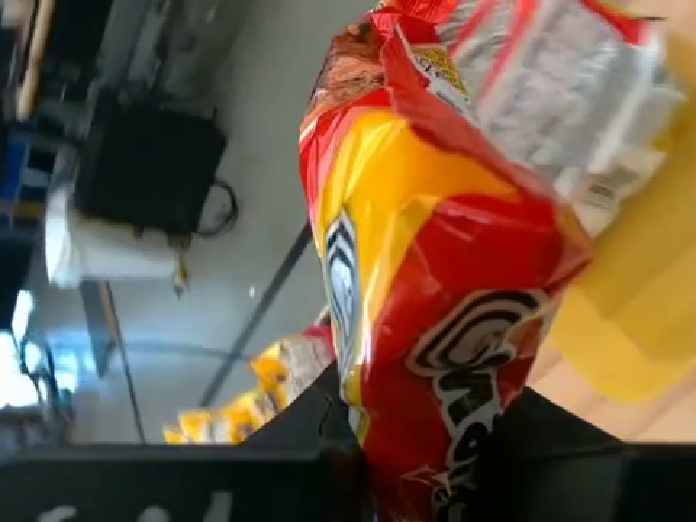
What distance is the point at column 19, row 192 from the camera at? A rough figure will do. Somewhere near 2.5 m.
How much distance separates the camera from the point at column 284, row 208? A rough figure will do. Roughly 2.0 m.
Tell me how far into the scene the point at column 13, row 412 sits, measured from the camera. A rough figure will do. That's 3.7 m.
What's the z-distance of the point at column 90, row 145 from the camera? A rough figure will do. It's roughly 2.1 m from the lens.
